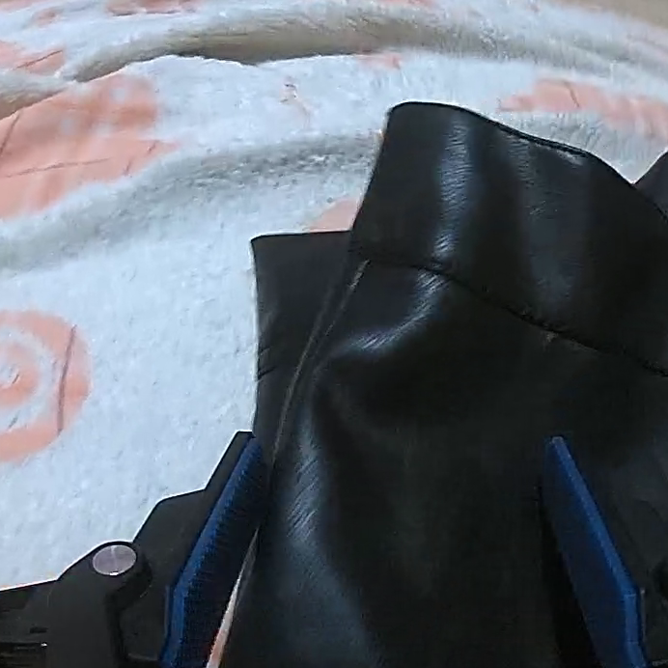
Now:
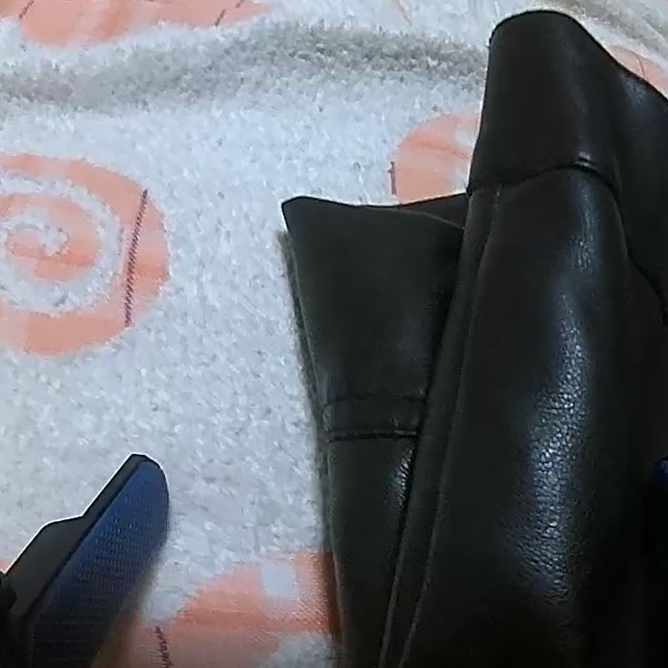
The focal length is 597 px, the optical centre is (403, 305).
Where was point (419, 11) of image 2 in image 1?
[322, 107]
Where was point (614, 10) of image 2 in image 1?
[535, 45]
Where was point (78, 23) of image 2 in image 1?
[23, 195]
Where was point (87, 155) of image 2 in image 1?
[32, 306]
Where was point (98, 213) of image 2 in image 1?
[39, 351]
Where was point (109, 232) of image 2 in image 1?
[47, 364]
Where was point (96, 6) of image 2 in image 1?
[35, 177]
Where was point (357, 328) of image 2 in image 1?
moved
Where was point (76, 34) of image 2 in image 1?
[23, 204]
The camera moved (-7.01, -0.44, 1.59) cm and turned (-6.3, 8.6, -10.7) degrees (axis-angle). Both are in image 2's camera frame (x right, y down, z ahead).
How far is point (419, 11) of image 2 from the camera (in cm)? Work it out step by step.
Match in image 1: (322, 107)
Lens distortion: too large to triangulate
Depth ≈ 25.2 cm
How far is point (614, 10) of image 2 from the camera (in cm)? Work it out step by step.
Match in image 1: (535, 45)
Lens distortion: too large to triangulate
Depth ≈ 35.0 cm
